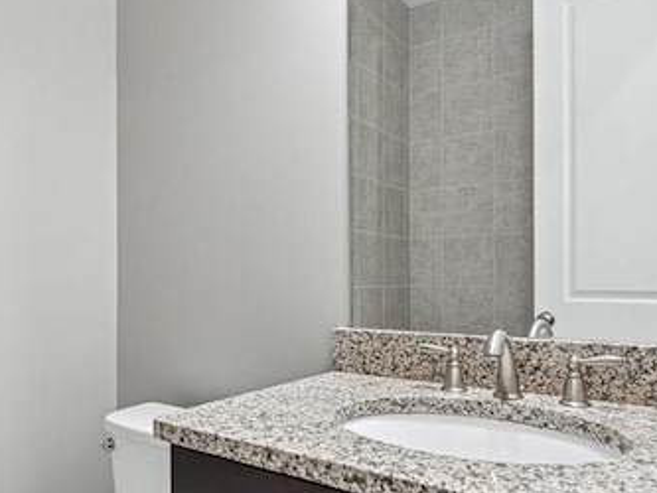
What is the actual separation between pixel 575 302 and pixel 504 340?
20 centimetres

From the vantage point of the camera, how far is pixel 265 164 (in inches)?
60.6

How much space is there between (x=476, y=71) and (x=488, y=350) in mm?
587

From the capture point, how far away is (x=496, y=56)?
1238 mm

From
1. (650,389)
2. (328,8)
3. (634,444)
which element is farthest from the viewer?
(328,8)

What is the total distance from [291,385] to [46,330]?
88 cm

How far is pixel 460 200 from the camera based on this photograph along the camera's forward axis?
4.16ft

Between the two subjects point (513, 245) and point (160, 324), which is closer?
point (513, 245)

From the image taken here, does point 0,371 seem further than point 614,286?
Yes

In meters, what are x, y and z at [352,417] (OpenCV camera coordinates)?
(0.04, 0.31, 1.01)

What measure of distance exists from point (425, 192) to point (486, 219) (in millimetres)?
152

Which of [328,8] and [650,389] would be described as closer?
[650,389]

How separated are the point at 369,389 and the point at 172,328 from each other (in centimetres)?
77

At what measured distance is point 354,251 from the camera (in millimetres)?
1402

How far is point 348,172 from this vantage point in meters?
1.42

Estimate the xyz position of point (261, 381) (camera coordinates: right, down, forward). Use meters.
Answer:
(-0.18, 0.36, 1.51)

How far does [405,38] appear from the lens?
135cm

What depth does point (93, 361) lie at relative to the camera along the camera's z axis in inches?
68.9

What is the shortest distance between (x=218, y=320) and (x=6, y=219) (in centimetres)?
65

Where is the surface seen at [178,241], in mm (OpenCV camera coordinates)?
(-453, -13, 1691)

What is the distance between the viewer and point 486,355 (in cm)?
109

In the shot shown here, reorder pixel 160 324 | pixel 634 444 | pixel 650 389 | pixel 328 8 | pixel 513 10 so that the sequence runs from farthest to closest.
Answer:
pixel 160 324 → pixel 328 8 → pixel 513 10 → pixel 650 389 → pixel 634 444

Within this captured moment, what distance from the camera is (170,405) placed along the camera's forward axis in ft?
5.45
